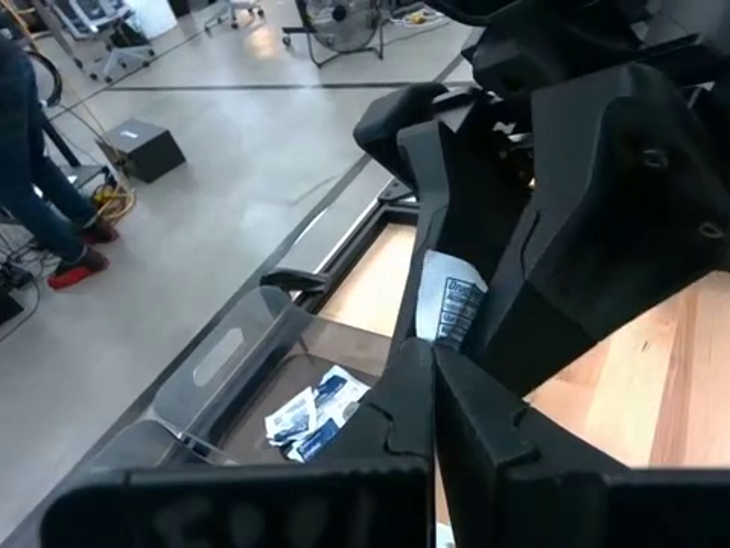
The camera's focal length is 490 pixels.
Out of the surface at [335, 61] and the surface at [683, 283], the one further from the camera is the surface at [335, 61].
The surface at [160, 273] has a depth from the camera of 2336 mm.
Seen from the camera, the surface at [458, 414] lies at a depth of 79 mm.
The surface at [339, 216] lies at roughly 2271 mm from the camera.
Looking through the camera, the surface at [700, 430] is about 319 mm away.
The surface at [452, 382] sits 84 mm from the camera.
Measured point to point, the surface at [700, 430] and the surface at [458, 414] are 331 mm apart.
